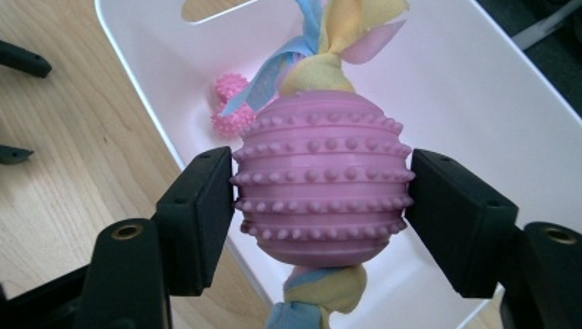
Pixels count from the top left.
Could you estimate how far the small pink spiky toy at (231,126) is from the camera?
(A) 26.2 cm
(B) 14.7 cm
A

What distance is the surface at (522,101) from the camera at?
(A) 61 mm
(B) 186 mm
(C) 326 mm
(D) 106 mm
B

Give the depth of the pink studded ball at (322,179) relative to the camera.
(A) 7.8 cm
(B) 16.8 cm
A

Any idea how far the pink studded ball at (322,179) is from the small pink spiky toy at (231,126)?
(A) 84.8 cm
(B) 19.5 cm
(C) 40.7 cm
B

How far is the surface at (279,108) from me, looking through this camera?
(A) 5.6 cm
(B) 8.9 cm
B

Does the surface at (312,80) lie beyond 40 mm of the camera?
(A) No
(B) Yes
B

